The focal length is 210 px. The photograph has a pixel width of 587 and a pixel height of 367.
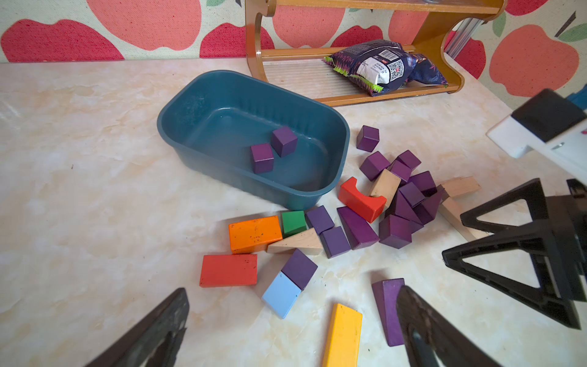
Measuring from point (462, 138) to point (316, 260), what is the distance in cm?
41.5

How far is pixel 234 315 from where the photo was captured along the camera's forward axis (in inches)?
8.55

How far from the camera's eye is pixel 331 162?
12.65 inches

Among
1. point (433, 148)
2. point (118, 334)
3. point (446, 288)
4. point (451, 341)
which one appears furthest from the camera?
point (433, 148)

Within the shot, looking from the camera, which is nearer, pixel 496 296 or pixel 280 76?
pixel 496 296

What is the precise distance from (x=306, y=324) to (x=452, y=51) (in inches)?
35.04

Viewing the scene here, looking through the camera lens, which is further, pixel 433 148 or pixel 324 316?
pixel 433 148

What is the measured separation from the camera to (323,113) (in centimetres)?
32.5

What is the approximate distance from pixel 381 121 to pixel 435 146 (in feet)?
0.38

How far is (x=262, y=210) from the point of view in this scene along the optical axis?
0.28 m

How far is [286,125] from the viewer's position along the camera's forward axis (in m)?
0.36

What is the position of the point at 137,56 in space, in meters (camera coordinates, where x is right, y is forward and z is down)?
(-0.327, 0.439, -0.247)

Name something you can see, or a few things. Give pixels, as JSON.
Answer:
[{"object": "storage bin", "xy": [206, 165]}]

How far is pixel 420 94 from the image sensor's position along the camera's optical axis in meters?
0.49

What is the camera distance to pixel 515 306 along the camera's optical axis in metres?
0.27

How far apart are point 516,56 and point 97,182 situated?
3.181 feet

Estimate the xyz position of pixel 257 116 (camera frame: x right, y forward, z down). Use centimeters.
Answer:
(-5.8, 36.7, -10.4)

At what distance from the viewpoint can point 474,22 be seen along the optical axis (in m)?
0.62
